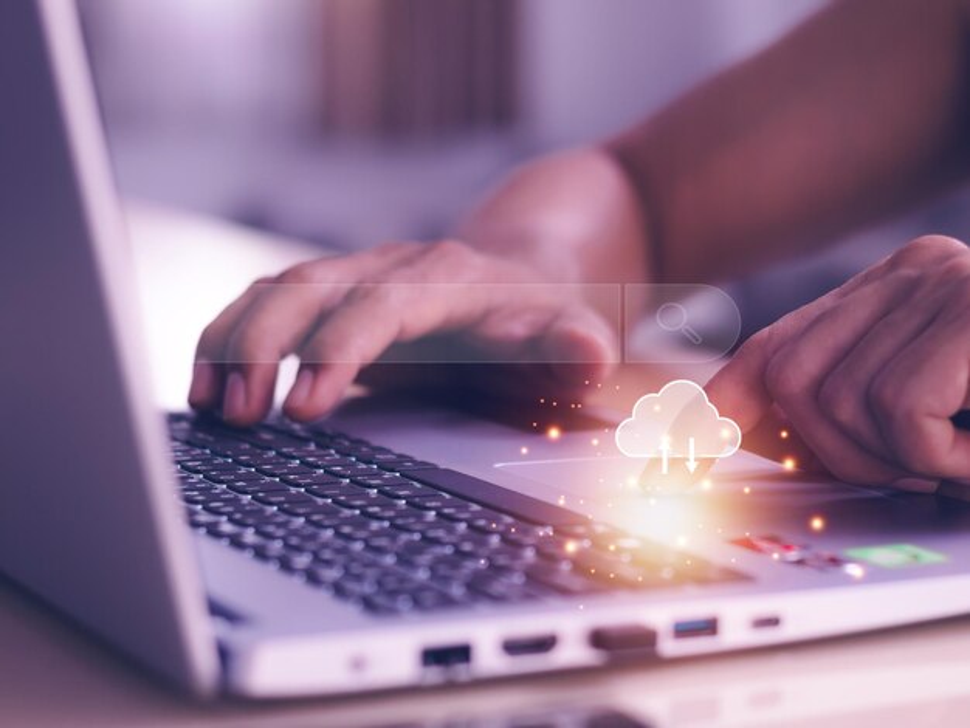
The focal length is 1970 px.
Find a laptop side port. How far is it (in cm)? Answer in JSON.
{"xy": [625, 640], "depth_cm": 52.7}
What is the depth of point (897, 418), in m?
0.638
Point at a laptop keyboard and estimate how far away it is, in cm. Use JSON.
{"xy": [402, 525], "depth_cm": 59.4}
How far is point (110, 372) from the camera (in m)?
0.491
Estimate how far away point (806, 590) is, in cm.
55.2
